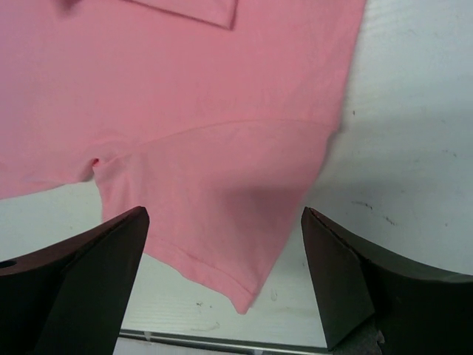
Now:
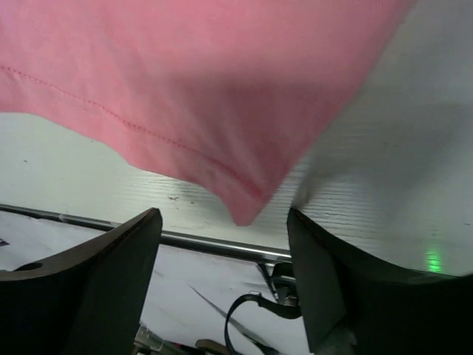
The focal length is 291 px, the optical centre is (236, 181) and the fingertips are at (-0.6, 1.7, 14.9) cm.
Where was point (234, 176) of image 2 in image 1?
[231, 278]
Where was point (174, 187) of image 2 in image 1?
[201, 295]
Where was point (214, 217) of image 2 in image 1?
[223, 318]
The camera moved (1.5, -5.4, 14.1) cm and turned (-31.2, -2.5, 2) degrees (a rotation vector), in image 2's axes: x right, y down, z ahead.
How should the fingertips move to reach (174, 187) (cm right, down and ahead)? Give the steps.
Match in image 1: (201, 295)
Lens distortion: small
Corrected for the turn = (201, 295) rotated by (31.2, 2.5, -2) degrees = (217, 131)
Parallax in y = 131 - 187 = -56 px
Pixels from centre = 131 - 181 = -50 px
Depth = (focal length × move down - pixels from centre × move ahead) / parallax = (291 × (-5.4) - (-50) × 14.1) / (-56) = (-1571.4 - (-705)) / (-56) = -866.4 / (-56) = 15.5 cm
Right of the camera = (x - centre x) × depth / focal length = (174 - 236) × 15.5 / 291 = -3.3 cm
Down from the camera = (y - centre y) × depth / focal length = (187 - 181) × 15.5 / 291 = 0.3 cm
Offset = (right, down, depth) - fingertips = (-3.3, 0.3, 15.5) - (-0.6, 1.7, 14.9) = (-2.7, -1.4, 0.6) cm
Would closing now pinch that exact spot? maybe
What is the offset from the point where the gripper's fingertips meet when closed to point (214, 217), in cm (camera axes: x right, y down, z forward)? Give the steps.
Match in image 1: (223, 318)
Lens distortion: small
Corrected for the turn = (223, 318) rotated by (31.2, 2.5, -2) degrees = (238, 151)
Parallax in y = 151 - 217 = -66 px
Pixels from centre = 151 - 181 = -30 px
Depth = (focal length × move down - pixels from centre × move ahead) / parallax = (291 × (-5.4) - (-30) × 14.1) / (-66) = (-1571.4 - (-423)) / (-66) = -1148.4 / (-66) = 17.4 cm
Right of the camera = (x - centre x) × depth / focal length = (214 - 236) × 17.4 / 291 = -1.3 cm
Down from the camera = (y - centre y) × depth / focal length = (217 - 181) × 17.4 / 291 = 2.2 cm
Offset = (right, down, depth) - fingertips = (-1.3, 2.2, 17.4) - (-0.6, 1.7, 14.9) = (-0.7, 0.5, 2.5) cm
Would closing now pinch that exact spot? no
